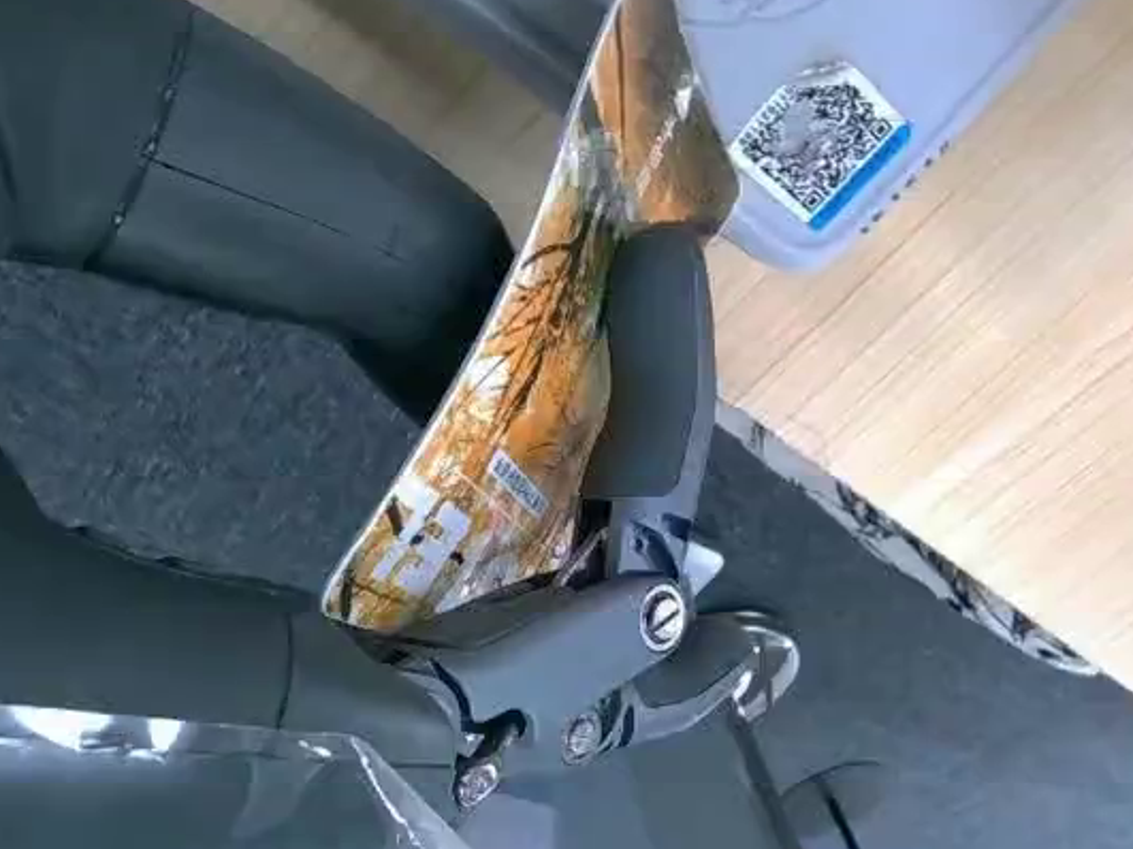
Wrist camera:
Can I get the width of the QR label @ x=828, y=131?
Approx. 22 mm
